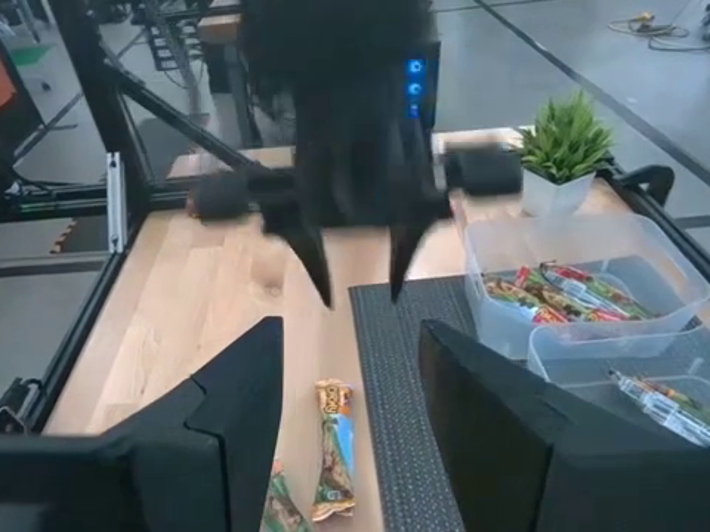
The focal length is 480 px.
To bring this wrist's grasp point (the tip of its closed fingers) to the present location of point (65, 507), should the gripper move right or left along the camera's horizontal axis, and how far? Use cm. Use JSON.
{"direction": "left", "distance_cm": 2.0}

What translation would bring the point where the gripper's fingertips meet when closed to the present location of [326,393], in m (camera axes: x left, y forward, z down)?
(0.028, 0.347, 0.105)

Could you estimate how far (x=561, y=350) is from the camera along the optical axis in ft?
1.477

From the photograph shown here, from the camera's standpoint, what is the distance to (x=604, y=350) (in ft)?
1.552

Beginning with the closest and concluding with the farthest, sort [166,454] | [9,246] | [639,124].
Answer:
1. [166,454]
2. [9,246]
3. [639,124]

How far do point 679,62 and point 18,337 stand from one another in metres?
4.003

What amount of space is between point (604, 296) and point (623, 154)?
86.18 inches

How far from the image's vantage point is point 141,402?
468mm

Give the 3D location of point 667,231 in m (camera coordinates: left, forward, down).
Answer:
(-0.384, 0.627, -0.043)

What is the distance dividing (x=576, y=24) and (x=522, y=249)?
4.235m

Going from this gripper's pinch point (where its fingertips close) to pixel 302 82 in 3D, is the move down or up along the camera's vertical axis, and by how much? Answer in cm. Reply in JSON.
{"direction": "up", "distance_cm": 9.4}

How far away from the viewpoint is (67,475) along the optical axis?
1.25 inches

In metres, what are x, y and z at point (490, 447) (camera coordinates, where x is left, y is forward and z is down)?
(-0.020, 0.075, 0.028)

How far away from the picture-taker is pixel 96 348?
20.72 inches

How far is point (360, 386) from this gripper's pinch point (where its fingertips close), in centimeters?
38.1

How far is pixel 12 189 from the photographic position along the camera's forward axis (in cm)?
73.3

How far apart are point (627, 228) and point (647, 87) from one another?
116.76 inches

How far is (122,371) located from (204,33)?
5.230 ft

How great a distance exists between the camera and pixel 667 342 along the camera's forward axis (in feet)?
1.575

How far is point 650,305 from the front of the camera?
1.763 ft

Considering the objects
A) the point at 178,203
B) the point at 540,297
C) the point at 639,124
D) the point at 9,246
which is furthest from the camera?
the point at 639,124

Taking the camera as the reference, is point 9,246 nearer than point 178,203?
No

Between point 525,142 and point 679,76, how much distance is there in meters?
3.181

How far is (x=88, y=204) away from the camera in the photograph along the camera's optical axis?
2.411ft

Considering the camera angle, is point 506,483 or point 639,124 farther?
point 639,124

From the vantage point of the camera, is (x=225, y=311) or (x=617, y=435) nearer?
(x=617, y=435)

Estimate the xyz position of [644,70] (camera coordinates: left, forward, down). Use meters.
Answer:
(-1.815, 3.181, -1.240)
